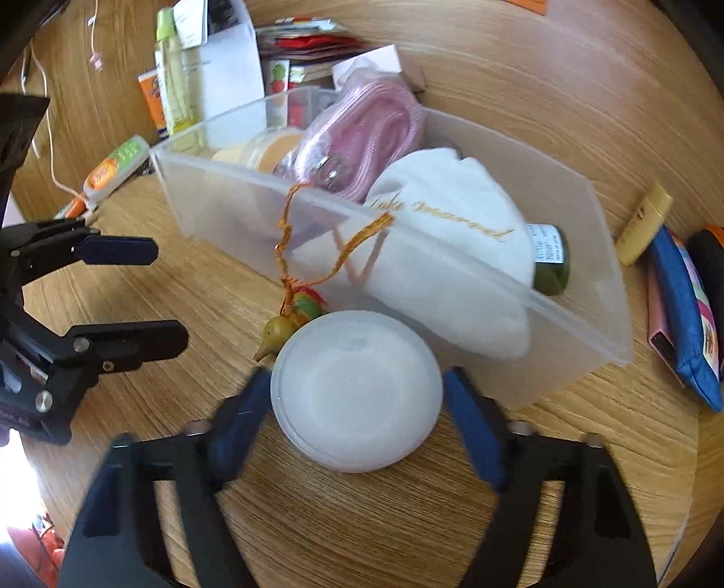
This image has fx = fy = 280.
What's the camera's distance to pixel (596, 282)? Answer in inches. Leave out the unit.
6.0
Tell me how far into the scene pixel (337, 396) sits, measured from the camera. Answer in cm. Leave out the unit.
9.6
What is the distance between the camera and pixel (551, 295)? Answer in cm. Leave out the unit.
12.9
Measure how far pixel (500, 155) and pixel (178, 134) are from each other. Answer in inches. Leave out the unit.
9.0
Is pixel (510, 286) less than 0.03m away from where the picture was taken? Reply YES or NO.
NO
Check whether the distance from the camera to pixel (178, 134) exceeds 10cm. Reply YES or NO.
YES
